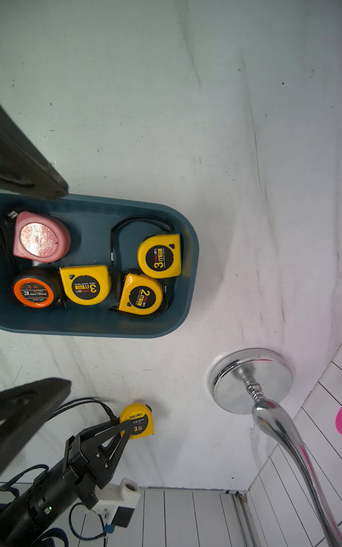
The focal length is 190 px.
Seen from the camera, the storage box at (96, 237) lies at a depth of 26 centimeters.
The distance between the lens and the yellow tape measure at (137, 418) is 35 centimeters.
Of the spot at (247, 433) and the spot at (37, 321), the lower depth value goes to the spot at (37, 321).
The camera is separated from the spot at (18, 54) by 20 centimeters.
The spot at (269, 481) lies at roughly 48 centimeters from the camera.
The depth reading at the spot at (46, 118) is 22 centimeters.
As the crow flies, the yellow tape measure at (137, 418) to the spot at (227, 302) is 26 centimeters.
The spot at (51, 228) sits 23 centimeters from the camera.
